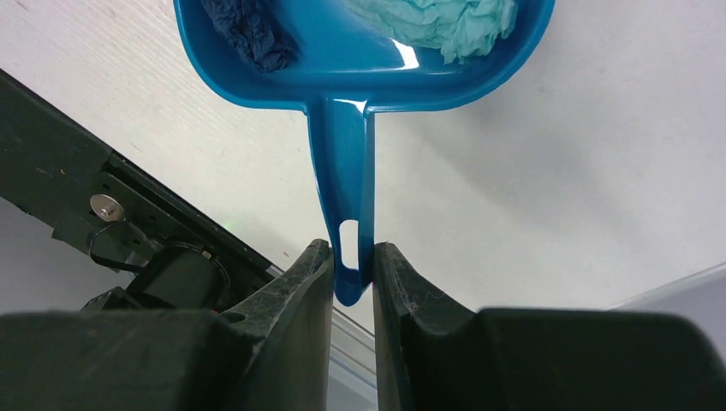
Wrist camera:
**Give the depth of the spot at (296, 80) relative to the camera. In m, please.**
The camera is 0.131m from the spot at (296, 80).

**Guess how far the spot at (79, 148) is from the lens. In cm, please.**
Close to 27.5cm.

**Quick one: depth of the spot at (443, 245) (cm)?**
About 26.7cm from the camera.

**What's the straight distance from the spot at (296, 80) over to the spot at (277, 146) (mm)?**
Estimated: 116mm.

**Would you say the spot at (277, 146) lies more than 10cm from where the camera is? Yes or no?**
yes

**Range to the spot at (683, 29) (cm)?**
Maybe 16.7cm.

